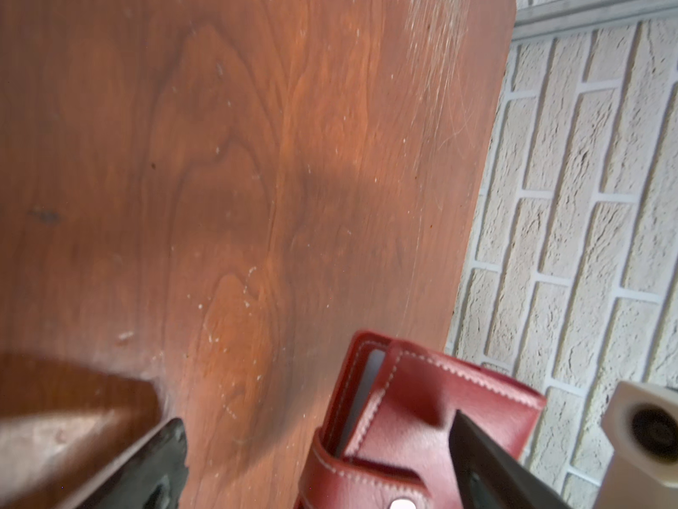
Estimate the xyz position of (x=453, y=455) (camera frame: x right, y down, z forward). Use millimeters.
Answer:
(35, 59, 91)

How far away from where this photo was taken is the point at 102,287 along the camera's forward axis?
7.3cm

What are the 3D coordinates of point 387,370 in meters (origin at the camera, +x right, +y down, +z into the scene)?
(0.016, 0.037, 0.099)

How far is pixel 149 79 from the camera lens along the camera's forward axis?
0.076 meters

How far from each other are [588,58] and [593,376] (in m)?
0.436

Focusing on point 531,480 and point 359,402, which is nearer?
point 531,480

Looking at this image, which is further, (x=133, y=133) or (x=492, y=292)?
(x=492, y=292)

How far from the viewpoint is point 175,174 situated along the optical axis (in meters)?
0.085

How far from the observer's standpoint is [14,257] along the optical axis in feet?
0.192

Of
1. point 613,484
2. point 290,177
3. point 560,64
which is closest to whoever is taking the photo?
point 290,177

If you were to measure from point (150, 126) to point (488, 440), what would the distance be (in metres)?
0.122

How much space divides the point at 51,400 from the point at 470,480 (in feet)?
0.375

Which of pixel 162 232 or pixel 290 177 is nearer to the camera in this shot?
pixel 162 232

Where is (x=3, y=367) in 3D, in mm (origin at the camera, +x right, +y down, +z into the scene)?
(-76, 24, 59)

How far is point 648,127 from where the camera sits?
1.400 ft

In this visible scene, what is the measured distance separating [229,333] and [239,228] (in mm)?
40

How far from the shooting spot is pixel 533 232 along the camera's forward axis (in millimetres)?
489

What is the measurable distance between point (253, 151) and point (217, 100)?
20 mm

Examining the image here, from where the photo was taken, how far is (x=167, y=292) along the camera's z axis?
3.48 inches

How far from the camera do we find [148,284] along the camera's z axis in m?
0.083

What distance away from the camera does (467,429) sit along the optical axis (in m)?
0.084

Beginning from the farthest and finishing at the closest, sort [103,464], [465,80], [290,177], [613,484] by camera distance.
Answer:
[465,80], [613,484], [290,177], [103,464]

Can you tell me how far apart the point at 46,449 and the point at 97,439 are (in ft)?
0.038
